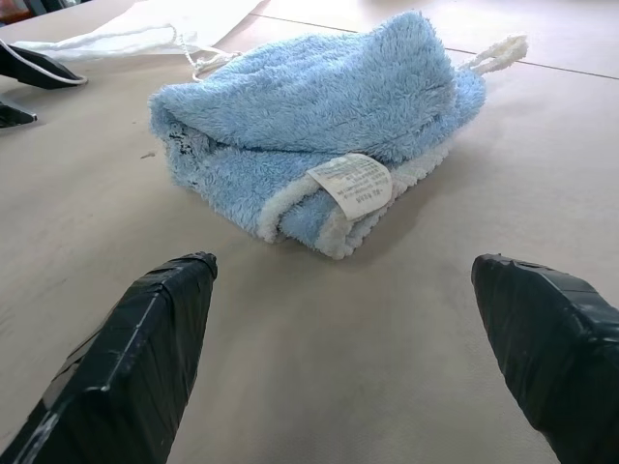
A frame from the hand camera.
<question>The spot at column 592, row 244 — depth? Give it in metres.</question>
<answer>roughly 0.130 m</answer>
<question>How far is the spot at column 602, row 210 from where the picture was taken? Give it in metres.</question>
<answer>roughly 0.139 m</answer>
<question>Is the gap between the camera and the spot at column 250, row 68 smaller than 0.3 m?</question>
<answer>yes</answer>
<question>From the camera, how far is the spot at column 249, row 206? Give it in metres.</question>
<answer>roughly 0.147 m</answer>
